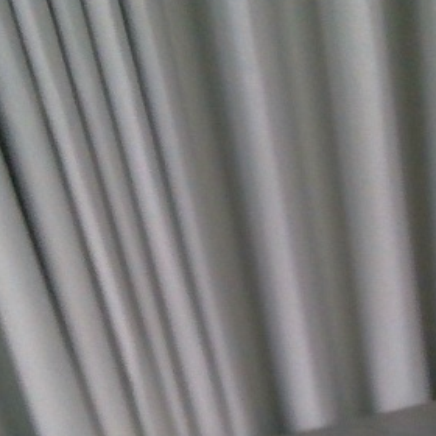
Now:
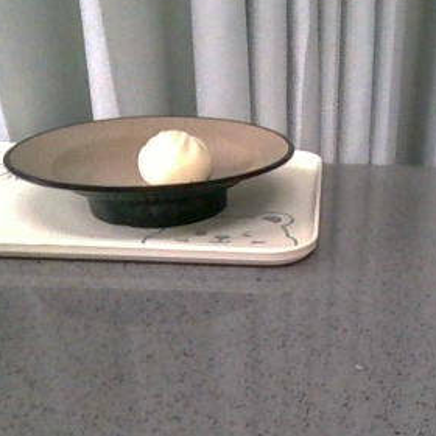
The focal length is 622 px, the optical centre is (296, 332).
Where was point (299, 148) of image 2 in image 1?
out of view
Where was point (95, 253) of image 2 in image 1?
out of view
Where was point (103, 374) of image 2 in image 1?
out of view
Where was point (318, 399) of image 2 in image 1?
out of view
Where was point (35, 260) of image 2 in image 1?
out of view
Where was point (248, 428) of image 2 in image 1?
out of view
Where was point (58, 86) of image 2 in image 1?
out of view
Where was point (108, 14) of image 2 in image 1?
out of view
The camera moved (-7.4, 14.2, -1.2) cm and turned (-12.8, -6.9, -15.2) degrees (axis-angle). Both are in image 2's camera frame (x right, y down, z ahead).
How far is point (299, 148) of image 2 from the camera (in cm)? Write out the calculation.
Same point in image 1: out of view, so can't triangulate
Depth: about 64.9 cm
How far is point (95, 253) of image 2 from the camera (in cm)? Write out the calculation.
Same point in image 1: out of view, so can't triangulate
Depth: about 41.8 cm
